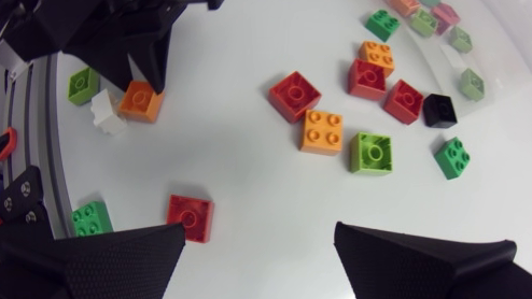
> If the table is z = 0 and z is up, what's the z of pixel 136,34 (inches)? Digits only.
3.7
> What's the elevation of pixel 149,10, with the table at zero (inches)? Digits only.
4.3
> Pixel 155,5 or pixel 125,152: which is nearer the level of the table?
pixel 125,152
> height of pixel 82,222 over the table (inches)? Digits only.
0.8
